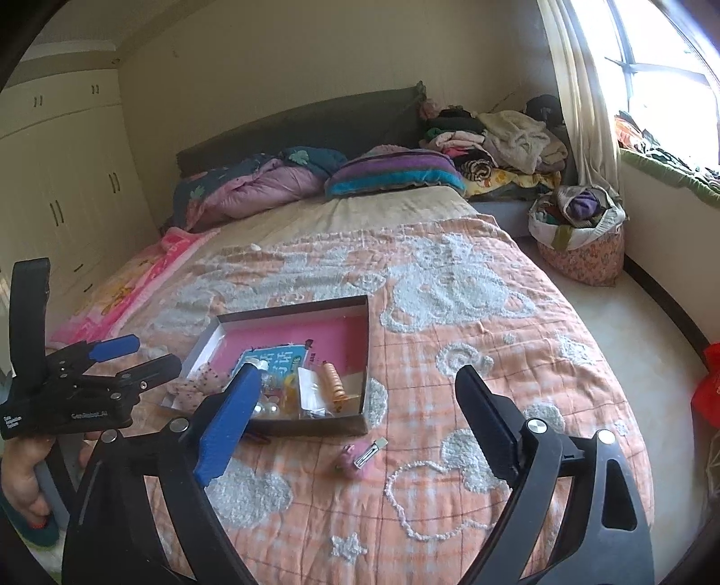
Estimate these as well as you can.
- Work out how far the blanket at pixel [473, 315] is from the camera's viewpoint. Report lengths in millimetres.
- Approximately 407 mm
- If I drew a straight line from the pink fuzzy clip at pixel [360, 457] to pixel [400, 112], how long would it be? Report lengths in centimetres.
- Approximately 210.6 cm
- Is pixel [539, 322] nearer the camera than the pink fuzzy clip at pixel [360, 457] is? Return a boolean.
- False
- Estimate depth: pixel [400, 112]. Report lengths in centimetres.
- Approximately 168.7 cm
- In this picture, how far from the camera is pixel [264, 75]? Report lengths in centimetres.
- Approximately 169.0 cm
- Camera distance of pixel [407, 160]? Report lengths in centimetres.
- Approximately 113.5 cm
